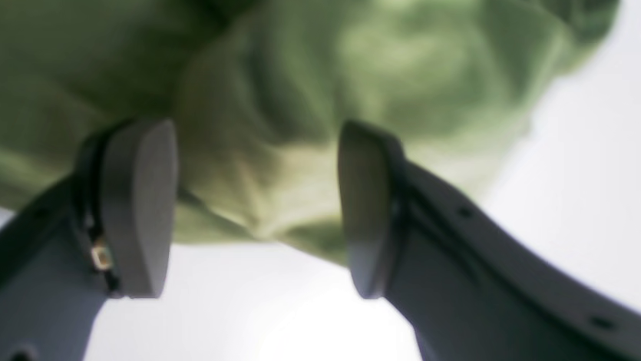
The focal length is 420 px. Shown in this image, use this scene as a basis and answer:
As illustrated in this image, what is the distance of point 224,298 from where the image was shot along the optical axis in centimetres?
19.3

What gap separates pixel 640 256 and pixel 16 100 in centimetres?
35.8

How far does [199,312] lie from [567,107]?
0.24 m

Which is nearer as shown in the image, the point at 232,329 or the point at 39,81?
the point at 39,81

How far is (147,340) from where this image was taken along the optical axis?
7.08 inches

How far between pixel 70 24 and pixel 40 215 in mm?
104

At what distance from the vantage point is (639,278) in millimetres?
301

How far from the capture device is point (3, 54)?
13.4 cm

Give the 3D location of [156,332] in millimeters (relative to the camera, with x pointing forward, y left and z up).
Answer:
(181, 74, -69)

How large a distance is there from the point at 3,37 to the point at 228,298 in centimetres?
14.1

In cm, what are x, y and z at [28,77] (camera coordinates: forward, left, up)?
(13.8, 10.6, 3.7)

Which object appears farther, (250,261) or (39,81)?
(250,261)

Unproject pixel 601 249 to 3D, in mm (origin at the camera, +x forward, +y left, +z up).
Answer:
(285, -168, -42)

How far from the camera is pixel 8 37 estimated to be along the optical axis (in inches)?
5.32

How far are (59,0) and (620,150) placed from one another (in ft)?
1.04

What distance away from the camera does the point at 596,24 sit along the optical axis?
0.24 m

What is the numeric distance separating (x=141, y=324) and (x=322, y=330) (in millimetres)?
89

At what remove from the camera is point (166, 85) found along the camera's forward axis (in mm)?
158

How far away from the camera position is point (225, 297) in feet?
0.63

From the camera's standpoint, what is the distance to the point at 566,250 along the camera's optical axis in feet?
0.90
